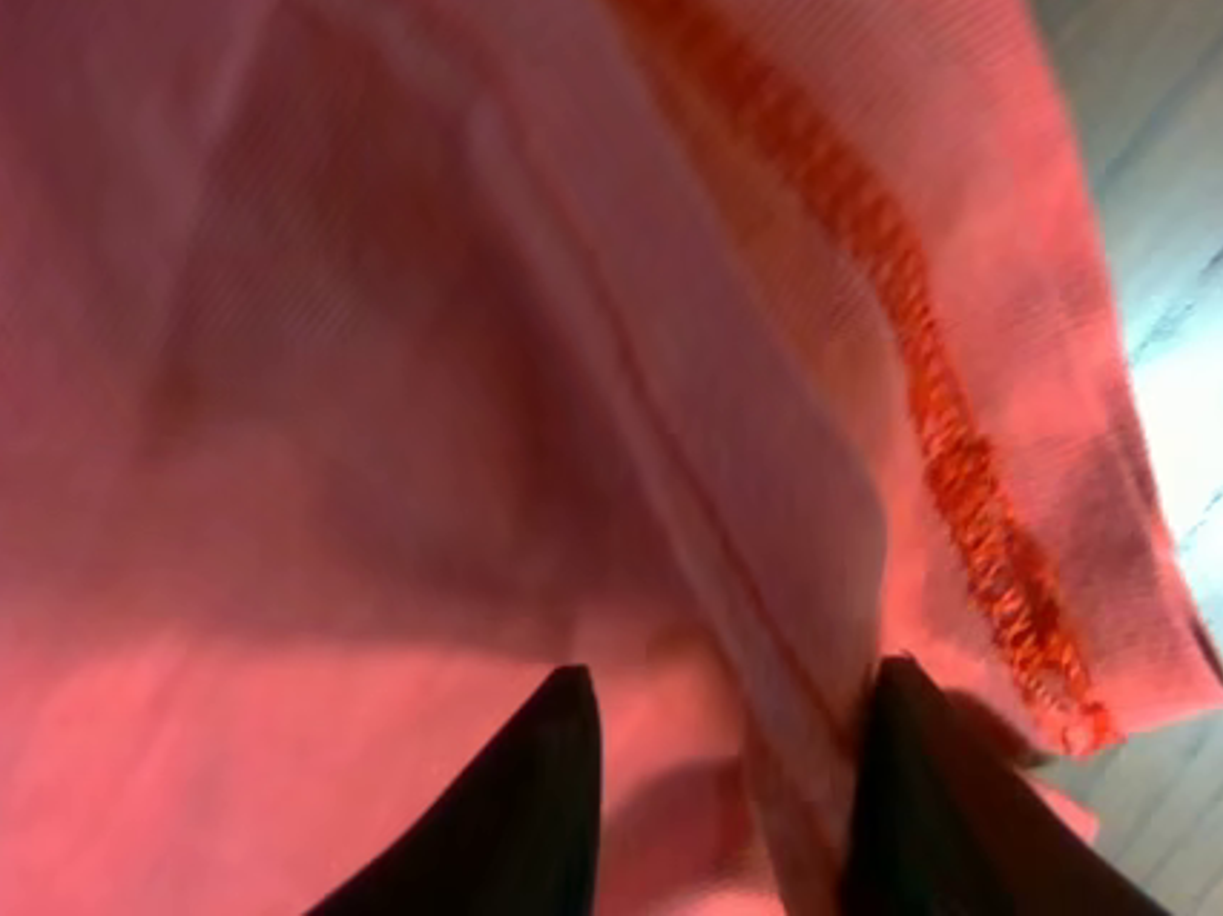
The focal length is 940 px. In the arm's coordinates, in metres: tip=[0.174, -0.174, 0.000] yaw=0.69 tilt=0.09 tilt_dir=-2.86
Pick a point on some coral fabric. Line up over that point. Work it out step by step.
Coral fabric: pixel (371, 386)
Where the gripper would land: (734, 681)
Error right in the image ~ -0.039 m
Error up in the image ~ 0.031 m
Image right, in the arm's axes = (cos(yaw), sin(yaw)) = (cos(0.69), sin(0.69)) = (0.771, 0.637)
Image up, in the arm's axes = (-sin(yaw), cos(yaw)) = (-0.637, 0.771)
Move = error right * image right + error up * image up = -0.039 * (0.771, 0.637) + 0.031 * (-0.637, 0.771) = (-0.050, -0.001) m
New position = tip + move = (0.174, -0.174) + (-0.050, -0.001) = (0.124, -0.175) m
Length of the move = sqrt((-0.050)**2 + (-0.001)**2) = 0.050 m
Lined up before moving (within 0.02 m)? 0.050 >= 0.02, so no
